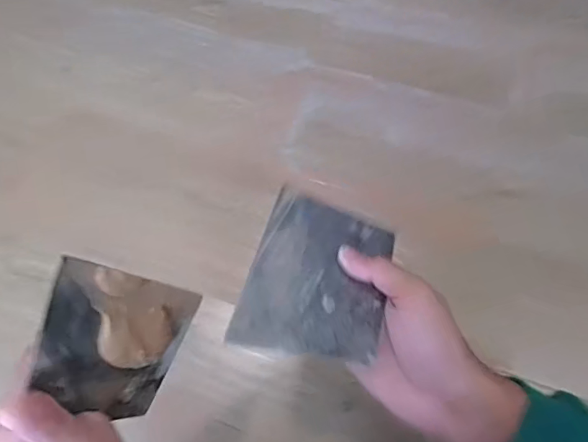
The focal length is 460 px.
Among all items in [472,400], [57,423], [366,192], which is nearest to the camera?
[57,423]

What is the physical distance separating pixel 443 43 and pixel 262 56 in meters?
0.348

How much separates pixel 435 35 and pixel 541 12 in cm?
17.8

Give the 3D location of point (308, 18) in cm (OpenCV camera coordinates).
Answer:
(2.9, -40.2, 90.7)

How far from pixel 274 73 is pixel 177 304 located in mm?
652

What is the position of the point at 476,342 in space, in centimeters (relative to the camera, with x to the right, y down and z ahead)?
(27.9, 18.5, 74.2)

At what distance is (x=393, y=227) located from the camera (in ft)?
2.659

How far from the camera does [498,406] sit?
29.9 cm

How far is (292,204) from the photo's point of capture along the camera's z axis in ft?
1.242

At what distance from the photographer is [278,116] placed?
0.873 meters

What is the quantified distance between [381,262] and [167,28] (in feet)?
2.558

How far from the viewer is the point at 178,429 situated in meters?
0.666

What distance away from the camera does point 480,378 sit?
29.9 cm

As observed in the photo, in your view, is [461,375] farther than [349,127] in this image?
No

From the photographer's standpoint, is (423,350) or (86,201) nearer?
(423,350)

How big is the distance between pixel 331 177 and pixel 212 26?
0.388m

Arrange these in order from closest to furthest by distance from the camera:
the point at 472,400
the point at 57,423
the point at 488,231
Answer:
the point at 57,423 < the point at 472,400 < the point at 488,231

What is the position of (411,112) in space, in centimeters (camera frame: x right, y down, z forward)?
(19.3, -17.9, 76.9)

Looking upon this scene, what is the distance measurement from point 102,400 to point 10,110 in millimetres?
743

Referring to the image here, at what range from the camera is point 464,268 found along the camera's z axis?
0.741 m

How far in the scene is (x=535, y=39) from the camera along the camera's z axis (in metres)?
0.840

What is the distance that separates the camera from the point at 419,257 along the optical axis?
792 mm

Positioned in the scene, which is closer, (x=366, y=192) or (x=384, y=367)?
(x=384, y=367)
